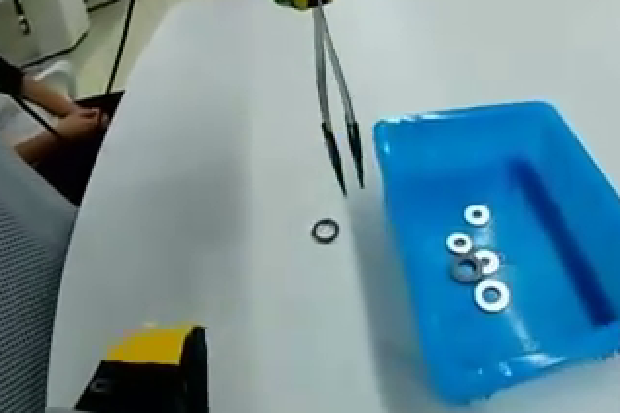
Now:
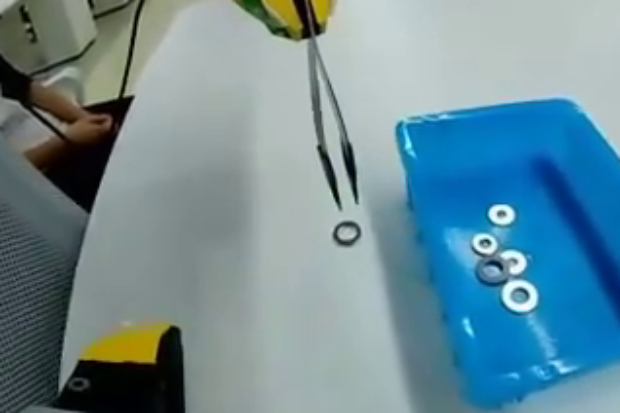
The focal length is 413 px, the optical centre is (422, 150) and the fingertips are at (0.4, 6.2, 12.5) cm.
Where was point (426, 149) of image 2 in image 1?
[403, 149]
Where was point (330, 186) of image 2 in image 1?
[334, 167]
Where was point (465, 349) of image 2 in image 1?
[435, 347]
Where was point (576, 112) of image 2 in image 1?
[554, 114]
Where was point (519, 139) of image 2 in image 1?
[497, 141]
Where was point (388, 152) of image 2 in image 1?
[370, 151]
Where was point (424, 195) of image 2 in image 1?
[399, 195]
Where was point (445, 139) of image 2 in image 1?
[423, 140]
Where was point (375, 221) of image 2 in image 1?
[353, 219]
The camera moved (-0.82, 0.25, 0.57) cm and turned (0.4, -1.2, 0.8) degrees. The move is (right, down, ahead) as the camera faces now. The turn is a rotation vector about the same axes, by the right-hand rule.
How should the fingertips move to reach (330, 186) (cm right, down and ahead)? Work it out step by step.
Match in image 1: (334, 167)
Lens distortion: too large to triangulate
Depth: about 20.9 cm
Right of the camera = (x - centre x) * depth / focal length = (330 - 422) * 20.9 / 413 = -4.7 cm
Down from the camera = (y - centre y) * depth / focal length = (186 - 150) * 20.9 / 413 = 1.8 cm
From the fingertips = (right, down, depth) - fingertips = (-4.7, 1.8, 20.9) - (0.4, 6.2, 12.5) = (-5.1, -4.4, 8.4) cm
Between the fingers? no
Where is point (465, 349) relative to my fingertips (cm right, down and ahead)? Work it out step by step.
Match in image 1: (435, 347)
Lens distortion: too large to triangulate
Depth: about 14.5 cm
Right of the camera: about 1.6 cm
Down from the camera: about 7.7 cm
From the fingertips = (right, down, depth) - fingertips = (1.6, 7.7, 14.5) - (0.4, 6.2, 12.5) = (1.2, 1.5, 2.0) cm
Between the fingers? no
